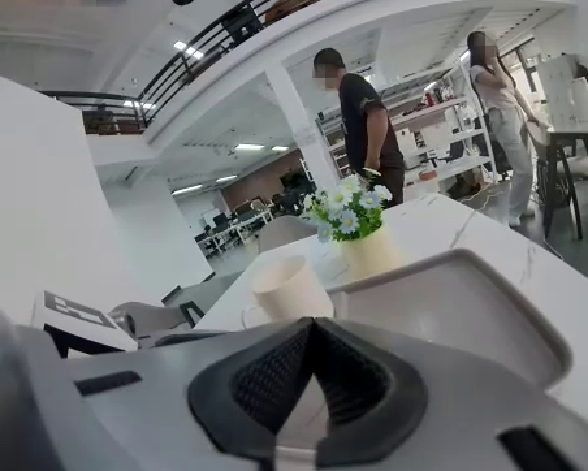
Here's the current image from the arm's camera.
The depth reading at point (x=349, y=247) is 1.1ft.
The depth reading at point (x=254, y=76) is 6.7ft.
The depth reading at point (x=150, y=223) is 13.1ft.
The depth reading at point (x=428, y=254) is 1.0ft.
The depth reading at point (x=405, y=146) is 6.5ft.
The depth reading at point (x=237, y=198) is 19.7ft.
